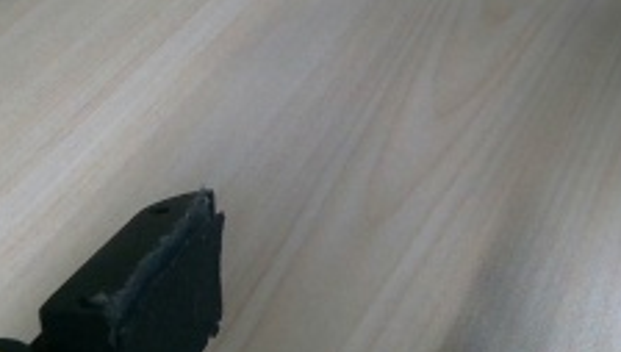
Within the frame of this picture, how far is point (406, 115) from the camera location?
0.168m

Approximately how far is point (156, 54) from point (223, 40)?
1.9 cm

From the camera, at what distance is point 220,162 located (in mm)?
161

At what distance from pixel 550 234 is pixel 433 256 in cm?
3.2

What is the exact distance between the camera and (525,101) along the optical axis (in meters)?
0.171

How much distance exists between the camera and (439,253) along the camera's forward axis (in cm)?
14.7

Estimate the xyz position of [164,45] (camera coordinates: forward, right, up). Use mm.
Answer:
(181, -41, 38)

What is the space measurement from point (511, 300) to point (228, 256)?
0.069 meters

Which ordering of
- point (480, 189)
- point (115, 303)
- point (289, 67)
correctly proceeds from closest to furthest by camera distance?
point (115, 303)
point (480, 189)
point (289, 67)

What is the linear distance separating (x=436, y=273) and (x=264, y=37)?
8.7 cm

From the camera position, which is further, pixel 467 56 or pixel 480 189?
pixel 467 56

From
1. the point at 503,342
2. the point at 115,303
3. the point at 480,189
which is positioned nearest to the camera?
the point at 115,303

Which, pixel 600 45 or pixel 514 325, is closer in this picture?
pixel 514 325

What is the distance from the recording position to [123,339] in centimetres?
6.5

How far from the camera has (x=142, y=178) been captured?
0.520ft

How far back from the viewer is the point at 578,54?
0.591 feet

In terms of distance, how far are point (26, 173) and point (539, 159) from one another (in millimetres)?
134

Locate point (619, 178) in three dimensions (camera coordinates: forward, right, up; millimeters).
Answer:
(158, 85, -1)

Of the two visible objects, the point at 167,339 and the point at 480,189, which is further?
the point at 480,189

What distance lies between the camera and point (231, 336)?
5.42 inches

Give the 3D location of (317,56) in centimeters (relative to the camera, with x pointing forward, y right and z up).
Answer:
(17.9, 0.3, 3.5)

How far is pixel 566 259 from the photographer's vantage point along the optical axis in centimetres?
14.6

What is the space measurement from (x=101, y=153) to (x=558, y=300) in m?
0.121
